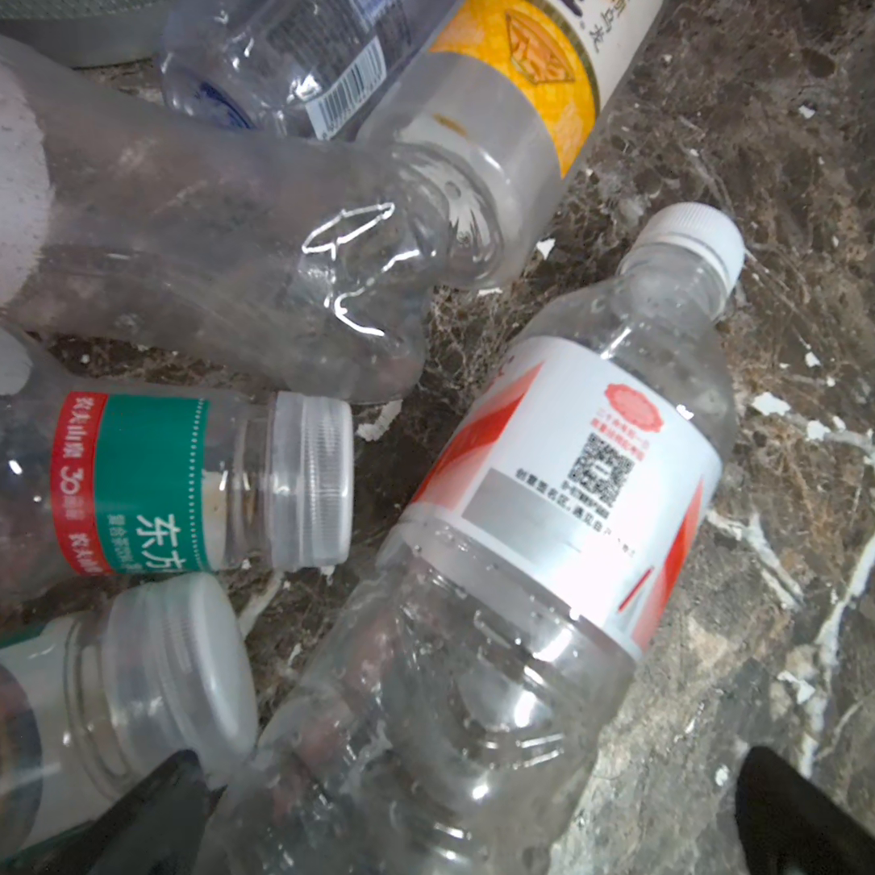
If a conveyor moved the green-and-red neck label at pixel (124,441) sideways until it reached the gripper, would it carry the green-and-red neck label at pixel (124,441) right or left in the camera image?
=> right
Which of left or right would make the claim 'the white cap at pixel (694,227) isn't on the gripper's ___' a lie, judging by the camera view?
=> right
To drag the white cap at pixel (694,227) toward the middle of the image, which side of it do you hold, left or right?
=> left
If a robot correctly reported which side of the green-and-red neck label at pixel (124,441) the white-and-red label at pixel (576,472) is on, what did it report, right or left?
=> right
